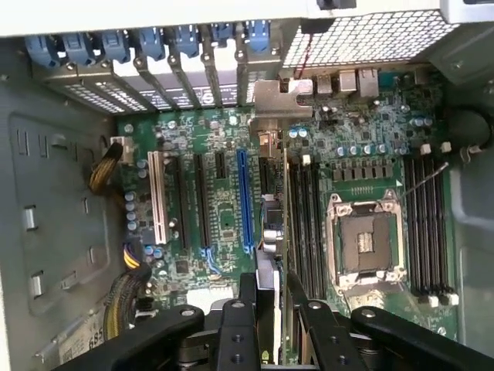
**Question:** in the picture, is the CPU socket at (364, 229) down or up relative to the motherboard at (353, 160)?
**Answer:** Down.

**Question:** Compared with 2.1 inches, is the CPU socket at (364, 229) narrower? Yes or no?
**Answer:** No.

**Question:** With the wrist camera held in place, toward which side should the CPU socket at (364, 229) be moved to centre it horizontally in the image?
**Answer:** Left.

